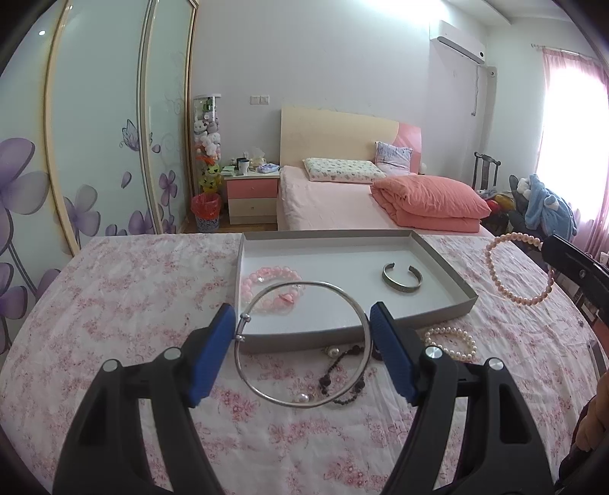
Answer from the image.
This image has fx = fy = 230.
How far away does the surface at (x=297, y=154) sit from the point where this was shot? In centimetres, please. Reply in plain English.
The z-distance from the camera to the surface at (x=297, y=154) is 205.6 cm.
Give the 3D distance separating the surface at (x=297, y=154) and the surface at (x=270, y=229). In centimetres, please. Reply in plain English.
The surface at (x=270, y=229) lies at a distance from the surface at (x=297, y=154) of about 74.9 cm.
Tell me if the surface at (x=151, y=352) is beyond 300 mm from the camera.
no
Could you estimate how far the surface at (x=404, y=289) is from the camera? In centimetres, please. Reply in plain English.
The distance between the lens and the surface at (x=404, y=289) is 31.8 cm.
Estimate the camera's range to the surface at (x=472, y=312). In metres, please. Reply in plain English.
The distance between the lens and the surface at (x=472, y=312) is 0.283 m.
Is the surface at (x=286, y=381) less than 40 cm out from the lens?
yes
